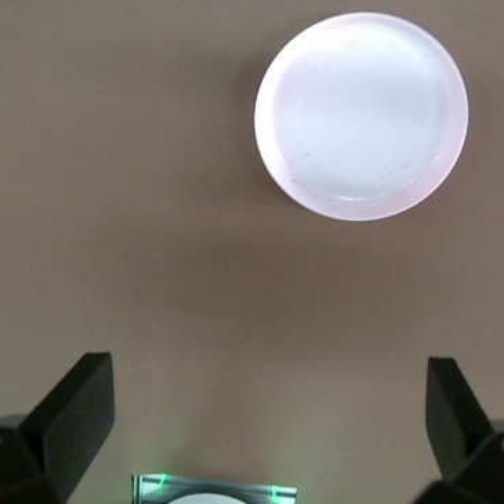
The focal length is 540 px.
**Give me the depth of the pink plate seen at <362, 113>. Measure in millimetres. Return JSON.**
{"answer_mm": 479}

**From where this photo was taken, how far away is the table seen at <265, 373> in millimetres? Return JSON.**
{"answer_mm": 571}

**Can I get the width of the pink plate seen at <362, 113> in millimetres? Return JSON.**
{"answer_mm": 186}

